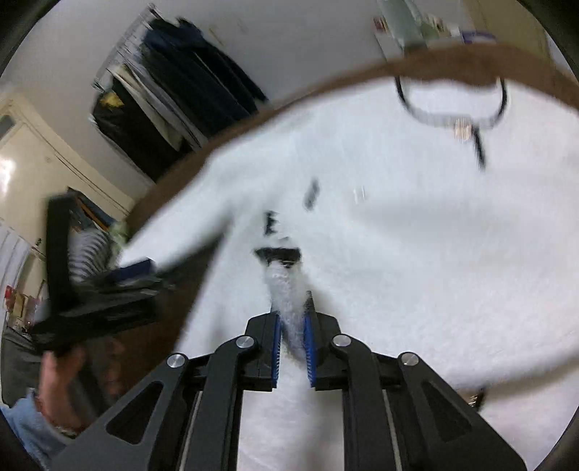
| the spot at pixel (180, 66) vs the spot at pixel (337, 315) depth delta | 45.7 cm |
| estimated depth of the spot at pixel (119, 257) | 41.6 cm |
| camera-to-spot at pixel (418, 209) distance | 15.5 cm |
